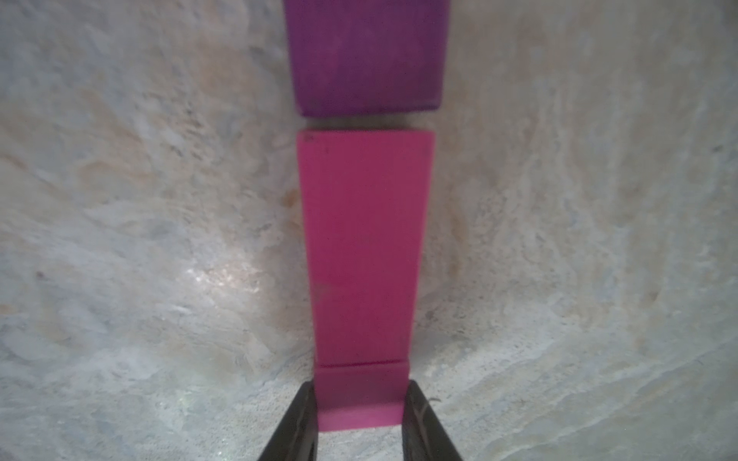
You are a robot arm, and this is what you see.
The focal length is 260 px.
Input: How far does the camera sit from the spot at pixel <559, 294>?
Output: 9.5 cm or so.
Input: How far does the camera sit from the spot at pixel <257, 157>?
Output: 6.7 cm or so.
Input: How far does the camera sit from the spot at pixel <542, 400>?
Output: 12.0 cm or so.
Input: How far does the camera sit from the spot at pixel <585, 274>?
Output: 9.2 cm or so.
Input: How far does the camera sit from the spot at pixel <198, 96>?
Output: 6.0 cm or so.
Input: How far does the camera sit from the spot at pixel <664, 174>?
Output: 7.9 cm or so.
